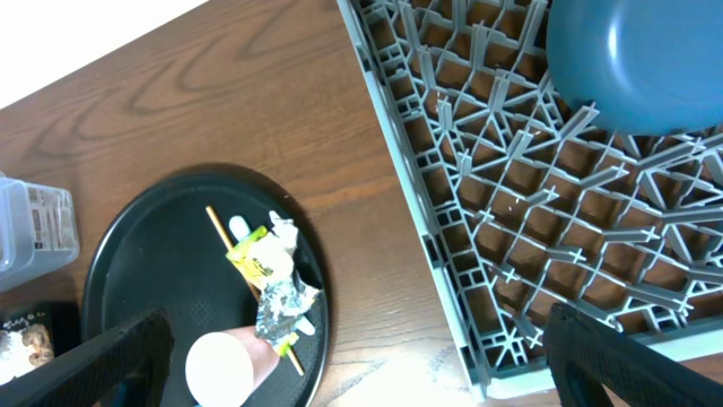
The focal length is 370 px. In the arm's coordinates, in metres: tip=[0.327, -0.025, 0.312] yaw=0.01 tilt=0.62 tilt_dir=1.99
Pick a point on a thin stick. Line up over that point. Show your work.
Thin stick: pixel (209, 208)
Spot straight below the gripper: (430, 278)
Offset right in the image ≈ -0.289 m
Offset up in the image ≈ 0.075 m
Image right, in the arm's axes = (cos(yaw), sin(yaw)) = (cos(0.01), sin(0.01)) = (1.000, 0.010)
Image up, in the arm's axes = (-sin(yaw), cos(yaw)) = (-0.010, 1.000)
Move = offset right · image right + offset up · image up = -0.289 · (1.000, 0.010) + 0.075 · (-0.010, 1.000) = (-0.290, 0.072) m
Target = tip + move = (0.327, -0.025) + (-0.290, 0.072) = (0.037, 0.047) m
Length of the move = √((-0.290)² + 0.072²) = 0.299 m
Lined up before the move (within 0.02 m)? 0.299 ≥ 0.02, so no
